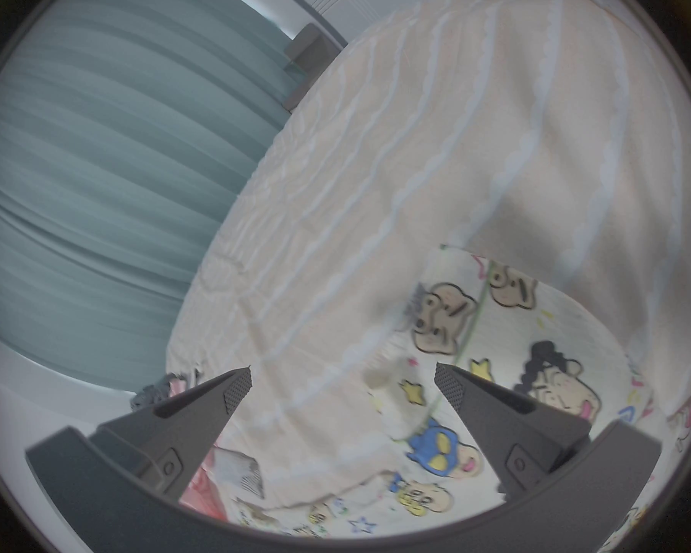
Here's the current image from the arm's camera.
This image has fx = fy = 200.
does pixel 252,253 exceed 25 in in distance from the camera No.
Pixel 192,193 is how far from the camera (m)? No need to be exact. 0.84 m.
